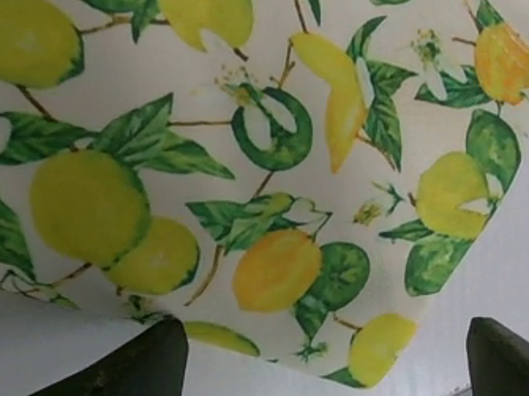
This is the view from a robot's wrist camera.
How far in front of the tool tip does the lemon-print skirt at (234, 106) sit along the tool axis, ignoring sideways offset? 1.5 in.
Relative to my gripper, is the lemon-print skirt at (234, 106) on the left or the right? Left.
